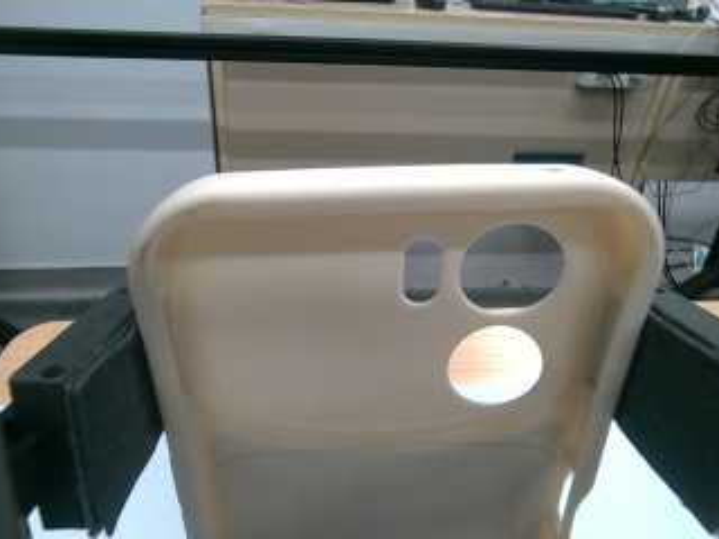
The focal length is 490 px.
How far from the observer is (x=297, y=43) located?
2.767 ft

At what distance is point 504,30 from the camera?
46.57 inches

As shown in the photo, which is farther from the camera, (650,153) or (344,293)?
(650,153)

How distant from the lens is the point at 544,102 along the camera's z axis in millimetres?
1307

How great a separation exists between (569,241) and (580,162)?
151.7 centimetres

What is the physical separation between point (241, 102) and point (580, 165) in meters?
0.967

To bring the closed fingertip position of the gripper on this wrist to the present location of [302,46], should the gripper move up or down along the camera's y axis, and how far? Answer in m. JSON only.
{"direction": "up", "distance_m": 0.399}

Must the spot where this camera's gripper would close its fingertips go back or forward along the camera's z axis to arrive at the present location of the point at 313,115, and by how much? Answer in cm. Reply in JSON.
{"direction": "forward", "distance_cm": 113.2}

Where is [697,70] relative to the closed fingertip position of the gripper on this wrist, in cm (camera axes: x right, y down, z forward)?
(64.9, -39.2, 85.6)

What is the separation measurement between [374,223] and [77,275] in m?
1.498

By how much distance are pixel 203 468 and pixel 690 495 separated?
0.258 ft

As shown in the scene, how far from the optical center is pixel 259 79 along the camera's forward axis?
3.843 ft

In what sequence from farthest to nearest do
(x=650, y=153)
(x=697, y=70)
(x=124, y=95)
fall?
(x=650, y=153) > (x=124, y=95) > (x=697, y=70)

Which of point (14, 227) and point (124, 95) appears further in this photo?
point (14, 227)

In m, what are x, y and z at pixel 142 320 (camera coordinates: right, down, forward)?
(-0.032, 0.007, 0.070)

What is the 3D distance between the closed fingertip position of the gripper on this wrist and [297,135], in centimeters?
122.2

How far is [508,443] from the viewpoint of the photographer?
9.0 centimetres

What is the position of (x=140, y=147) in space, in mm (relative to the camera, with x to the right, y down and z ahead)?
(-545, -304, 1178)

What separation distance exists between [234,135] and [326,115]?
0.799 ft

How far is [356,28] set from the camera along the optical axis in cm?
112.6

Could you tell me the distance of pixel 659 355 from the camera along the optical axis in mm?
79

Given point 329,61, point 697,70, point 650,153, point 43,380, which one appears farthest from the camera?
point 650,153

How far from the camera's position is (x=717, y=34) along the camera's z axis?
128.5 centimetres

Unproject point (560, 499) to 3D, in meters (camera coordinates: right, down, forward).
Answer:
(0.039, 0.045, 0.098)

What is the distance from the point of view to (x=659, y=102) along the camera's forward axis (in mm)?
1370

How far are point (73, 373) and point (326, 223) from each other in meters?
0.039

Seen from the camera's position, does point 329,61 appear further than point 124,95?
No
